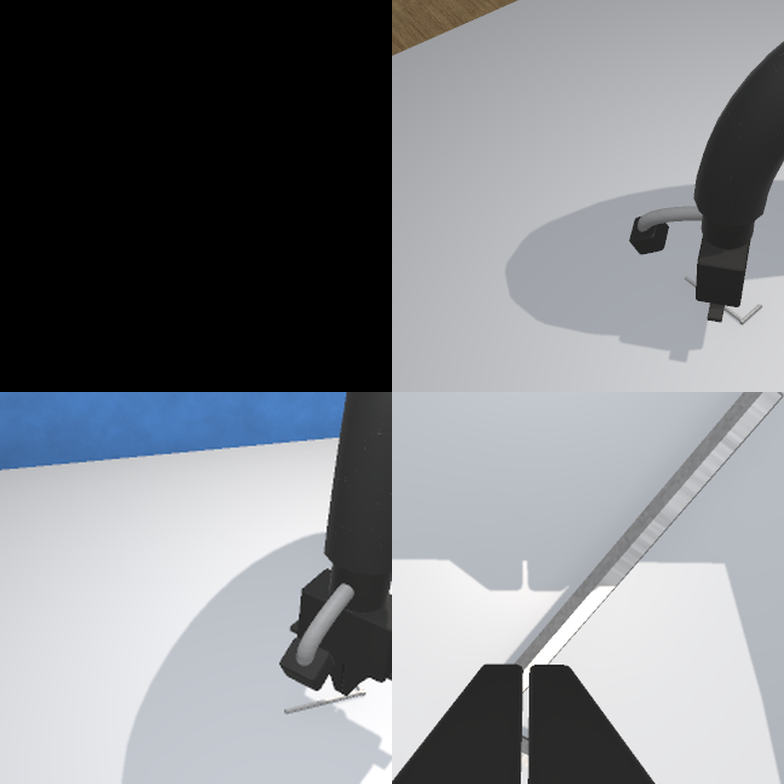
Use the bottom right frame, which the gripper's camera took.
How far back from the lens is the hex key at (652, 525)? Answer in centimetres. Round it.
11 cm
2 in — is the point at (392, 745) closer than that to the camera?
No
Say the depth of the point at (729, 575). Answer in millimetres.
121 mm
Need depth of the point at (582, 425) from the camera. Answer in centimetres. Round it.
10 cm
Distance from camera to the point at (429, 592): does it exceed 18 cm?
No
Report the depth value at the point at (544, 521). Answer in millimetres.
112 mm
